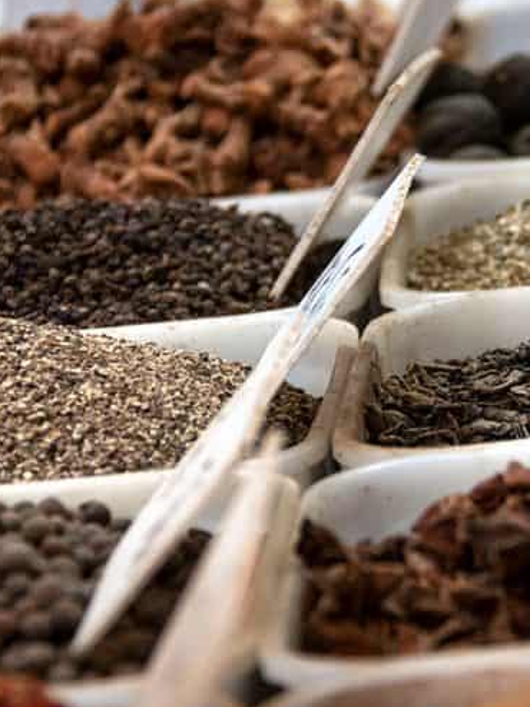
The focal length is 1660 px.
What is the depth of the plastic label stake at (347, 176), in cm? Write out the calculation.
Edges: (431, 48), (272, 301)
Actual size ~ 31.6 cm
Apparent size = sqrt((431 - 272)**2 + (301 - 48)**2) = 299 px
Depth = focal length * actual size / apparent size = 1660 * 31.6 / 299 = 175.4 cm
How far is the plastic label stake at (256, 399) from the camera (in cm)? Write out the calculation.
Edges: (406, 196), (71, 646)
Actual size ~ 37.9 cm
Apparent size = sqrt((406 - 71)**2 + (646 - 196)**2) = 561 px
Depth = focal length * actual size / apparent size = 1660 * 37.9 / 561 = 112.1 cm
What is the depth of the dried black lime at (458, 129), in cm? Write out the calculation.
Edges: (416, 126), (502, 126)
Actual size ~ 12.6 cm
Apparent size = 502 - 416 = 86 px
Depth = focal length * actual size / apparent size = 1660 * 12.6 / 86 = 243.2 cm
